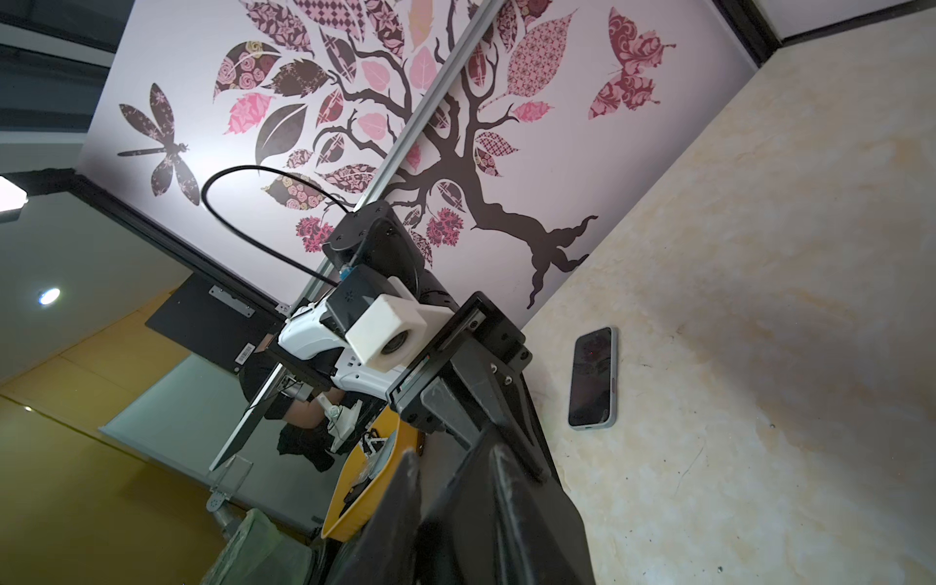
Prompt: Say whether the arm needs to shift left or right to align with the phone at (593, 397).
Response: right

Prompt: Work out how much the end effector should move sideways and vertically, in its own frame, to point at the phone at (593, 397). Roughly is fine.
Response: right: 20 centimetres; down: 27 centimetres

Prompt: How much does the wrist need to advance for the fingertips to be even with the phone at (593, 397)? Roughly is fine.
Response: approx. 28 centimetres

